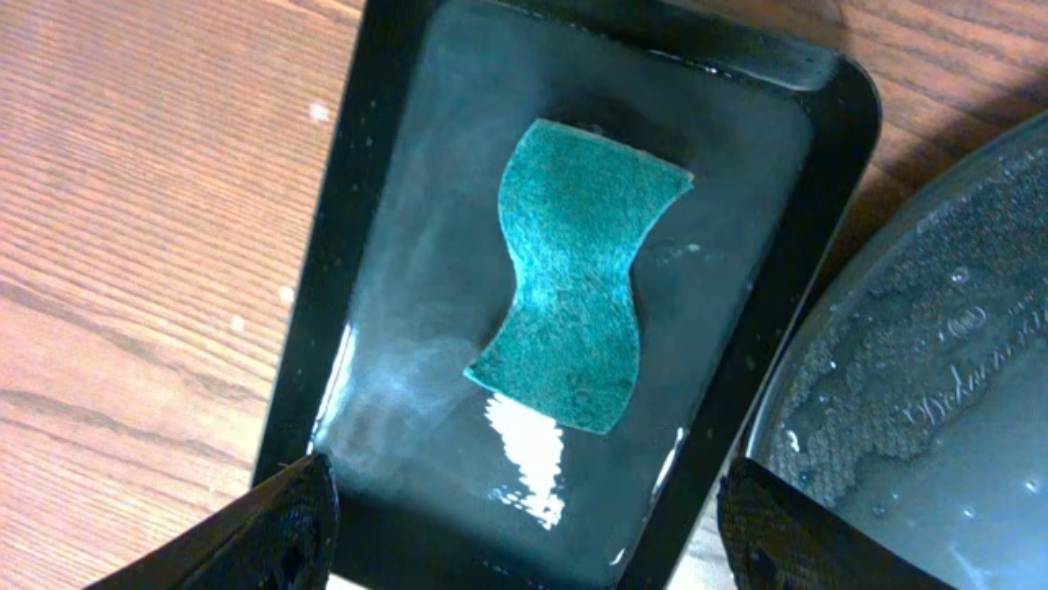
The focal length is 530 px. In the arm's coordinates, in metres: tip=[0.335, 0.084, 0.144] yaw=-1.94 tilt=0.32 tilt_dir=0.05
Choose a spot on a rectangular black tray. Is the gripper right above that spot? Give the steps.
Rectangular black tray: pixel (503, 500)
Going straight down, the gripper lands at: (567, 331)
Gap right in the picture ≈ -0.032 m
Gap up in the picture ≈ -0.096 m
Picture right, in the arm's axes = (cos(yaw), sin(yaw)) = (cos(-1.94), sin(-1.94)) = (-0.361, -0.933)
Picture up, in the arm's axes = (-sin(yaw), cos(yaw)) = (0.933, -0.361)
Move = gap right × picture right + gap up × picture up = -0.032 × (-0.361, -0.933) + (-0.096) × (0.933, -0.361) = (-0.078, 0.065) m
New position = tip + move = (0.335, 0.084) + (-0.078, 0.065) = (0.257, 0.149) m
Distance to move = √((-0.078)² + 0.065²) = 0.102 m
Lined up (within 0.02 m)? 0.102 ≥ 0.02, so no
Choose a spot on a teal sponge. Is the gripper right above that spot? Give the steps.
Teal sponge: pixel (587, 194)
Going straight down, the gripper lands at: (567, 331)
Gap right in the picture ≈ 0.007 m
Gap up in the picture ≈ 0.055 m
Picture right, in the arm's axes = (cos(yaw), sin(yaw)) = (cos(-1.94), sin(-1.94)) = (-0.361, -0.933)
Picture up, in the arm's axes = (-sin(yaw), cos(yaw)) = (0.933, -0.361)
Move = gap right × picture right + gap up × picture up = 0.007 × (-0.361, -0.933) + 0.055 × (0.933, -0.361) = (0.049, -0.026) m
New position = tip + move = (0.335, 0.084) + (0.049, -0.026) = (0.384, 0.058) m
Distance to move = √(0.049² + (-0.026)²) = 0.055 m
Lined up (within 0.02 m)? 0.055 ≥ 0.02, so no
